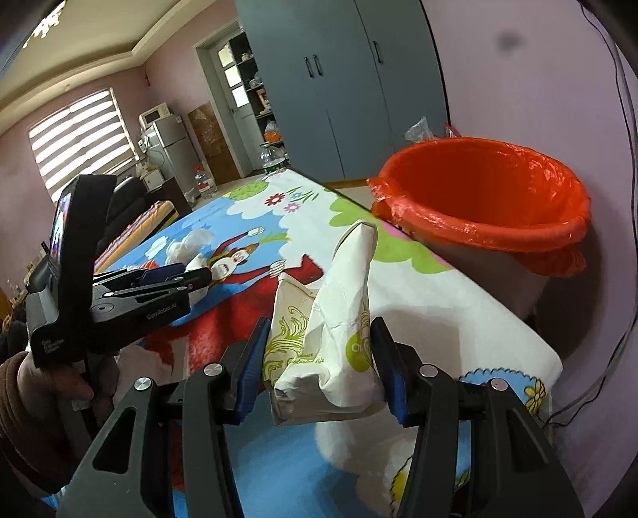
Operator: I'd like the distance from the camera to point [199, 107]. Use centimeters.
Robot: Estimated at 251.7cm.
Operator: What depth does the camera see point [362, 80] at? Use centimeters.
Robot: I'd say 124.5cm.
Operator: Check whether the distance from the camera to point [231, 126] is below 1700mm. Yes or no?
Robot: No.
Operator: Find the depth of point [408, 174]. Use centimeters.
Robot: That's 29.7cm.
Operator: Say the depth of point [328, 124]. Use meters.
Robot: About 1.527m.
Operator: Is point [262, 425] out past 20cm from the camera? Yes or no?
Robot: No.
